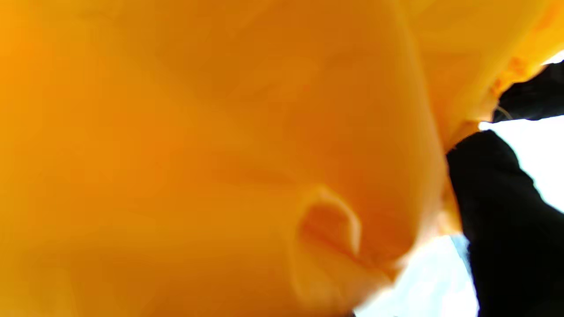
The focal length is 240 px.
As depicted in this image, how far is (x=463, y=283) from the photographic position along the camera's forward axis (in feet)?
2.402

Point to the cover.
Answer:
(198,154)

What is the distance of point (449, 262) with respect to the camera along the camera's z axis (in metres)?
0.725

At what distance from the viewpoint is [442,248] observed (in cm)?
72.3

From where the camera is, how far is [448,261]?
2.376 feet

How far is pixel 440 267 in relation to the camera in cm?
71.0

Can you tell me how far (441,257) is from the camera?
0.717 meters

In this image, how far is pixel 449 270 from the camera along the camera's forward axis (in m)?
0.720
